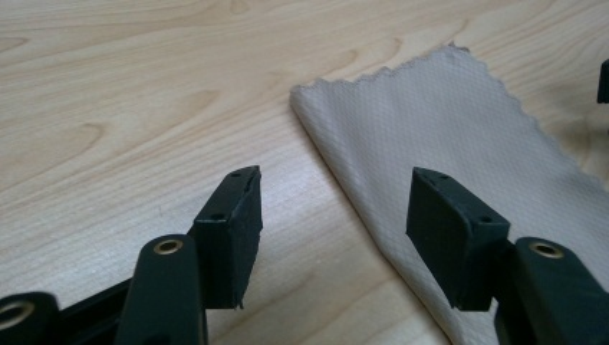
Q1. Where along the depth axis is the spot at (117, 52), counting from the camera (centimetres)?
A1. 15.1

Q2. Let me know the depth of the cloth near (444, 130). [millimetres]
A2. 160

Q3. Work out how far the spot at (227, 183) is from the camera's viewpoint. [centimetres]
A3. 8.5

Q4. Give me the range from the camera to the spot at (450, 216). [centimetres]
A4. 7.4

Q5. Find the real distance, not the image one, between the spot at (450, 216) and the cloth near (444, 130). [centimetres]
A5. 10.0

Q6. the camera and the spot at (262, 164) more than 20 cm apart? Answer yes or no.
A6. No.

